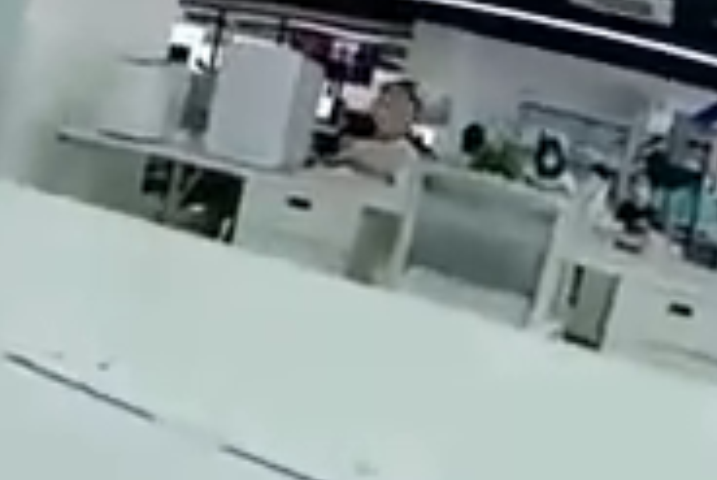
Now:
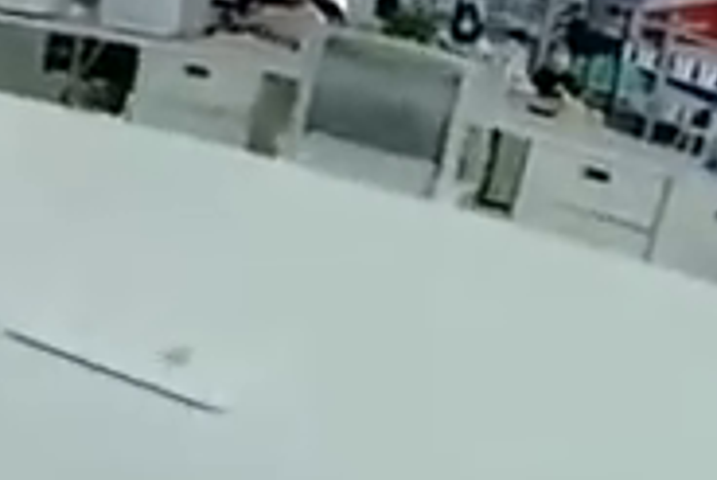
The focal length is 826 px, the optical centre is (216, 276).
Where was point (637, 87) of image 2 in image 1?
[715, 219]
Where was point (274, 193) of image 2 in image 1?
[408, 328]
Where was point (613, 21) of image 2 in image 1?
[693, 153]
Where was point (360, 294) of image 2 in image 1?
[500, 422]
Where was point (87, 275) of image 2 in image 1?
[270, 397]
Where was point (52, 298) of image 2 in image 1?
[247, 417]
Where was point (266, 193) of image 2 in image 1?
[401, 328]
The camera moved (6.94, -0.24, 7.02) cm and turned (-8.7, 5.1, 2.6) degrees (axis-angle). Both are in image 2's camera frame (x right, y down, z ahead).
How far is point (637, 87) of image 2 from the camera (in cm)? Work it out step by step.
In image 1: (715, 219)
Lens distortion: too large to triangulate
Estimated depth ≈ 525.3 cm
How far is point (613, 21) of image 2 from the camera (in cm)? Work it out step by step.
In image 1: (693, 153)
Lens distortion: too large to triangulate
Estimated depth ≈ 524.7 cm
